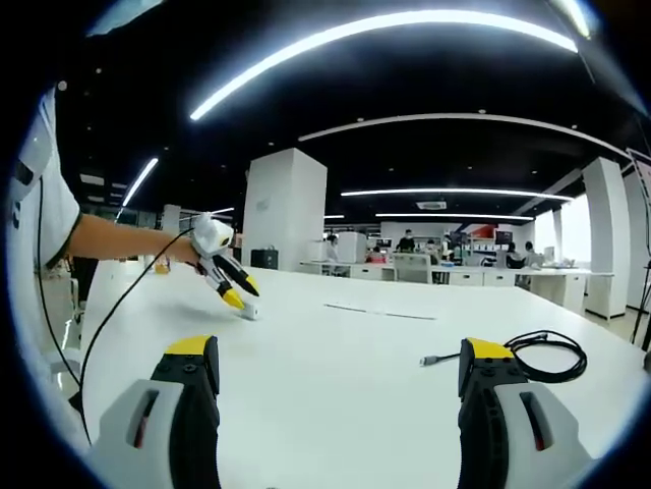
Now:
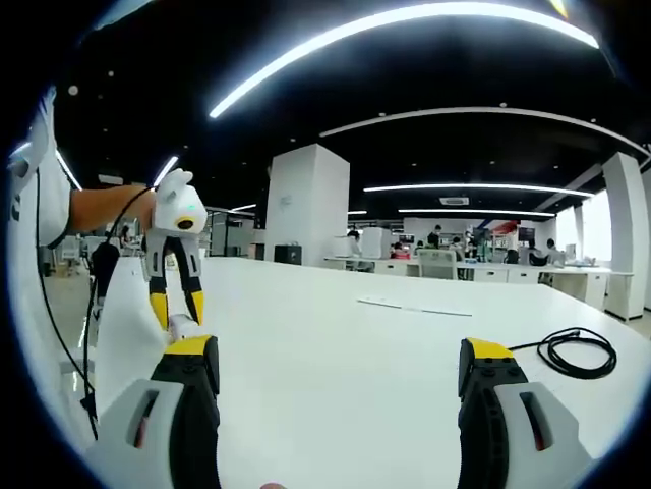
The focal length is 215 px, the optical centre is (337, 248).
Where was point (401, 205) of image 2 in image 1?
[378, 209]
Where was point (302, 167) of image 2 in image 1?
[280, 171]
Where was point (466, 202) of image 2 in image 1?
[443, 206]
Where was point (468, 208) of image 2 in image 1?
[445, 212]
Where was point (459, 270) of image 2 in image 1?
[434, 274]
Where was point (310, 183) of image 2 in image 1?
[287, 188]
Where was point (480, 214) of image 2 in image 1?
[458, 218]
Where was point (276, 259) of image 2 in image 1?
[252, 263]
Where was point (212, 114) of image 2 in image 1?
[193, 116]
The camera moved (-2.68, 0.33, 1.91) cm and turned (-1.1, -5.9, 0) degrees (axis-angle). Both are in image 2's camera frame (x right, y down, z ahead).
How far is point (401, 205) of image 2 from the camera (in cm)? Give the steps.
In image 1: (378, 209)
Lens distortion: small
Without the rotation = (378, 209) rotated by (1.1, 5.9, 0) degrees = (402, 204)
Parallax in x = 402 - 401 = 1 px, too small to triangulate
Depth by eye ≈ 501.6 cm
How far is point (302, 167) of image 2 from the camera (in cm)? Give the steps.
In image 1: (280, 171)
Lens distortion: small
Without the rotation = (280, 171) rotated by (1.1, 5.9, 0) degrees = (303, 168)
Parallax in x = 303 - 302 = 1 px, too small to triangulate
Depth by eye ≈ 342.4 cm
